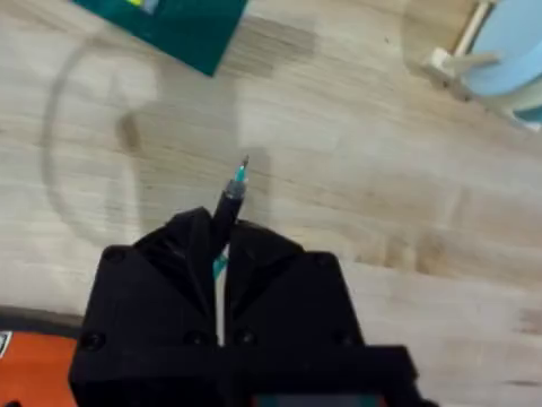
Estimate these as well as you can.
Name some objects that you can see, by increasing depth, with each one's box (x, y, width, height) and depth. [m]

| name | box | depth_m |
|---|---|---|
| teal plate | [73, 0, 174, 76] | 0.314 |
| wooden rack | [422, 0, 120, 131] | 0.339 |

